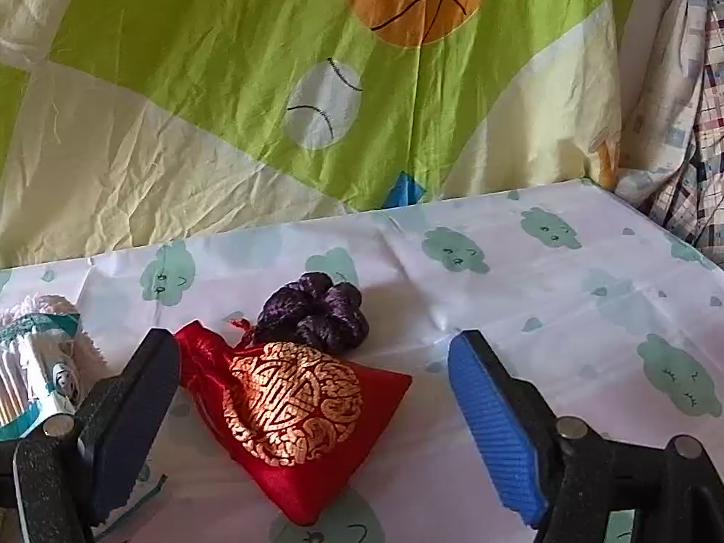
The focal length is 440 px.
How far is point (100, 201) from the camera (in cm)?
34.7
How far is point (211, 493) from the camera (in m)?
0.168
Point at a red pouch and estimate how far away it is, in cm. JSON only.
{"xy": [301, 416], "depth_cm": 16.9}
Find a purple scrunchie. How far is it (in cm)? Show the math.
Position in the image: (313, 313)
Endpoints: (264, 304), (365, 319)
Apparent size = sqrt((365 - 264)^2 + (319 - 304)^2) = 102 px
Actual size ≈ 5.8 cm
Distance = focal length * actual size / apparent size = 440 * 5.8 / 102 = 25.0 cm
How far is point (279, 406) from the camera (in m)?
0.175
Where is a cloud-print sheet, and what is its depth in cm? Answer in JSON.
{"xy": [630, 332], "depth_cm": 21.8}
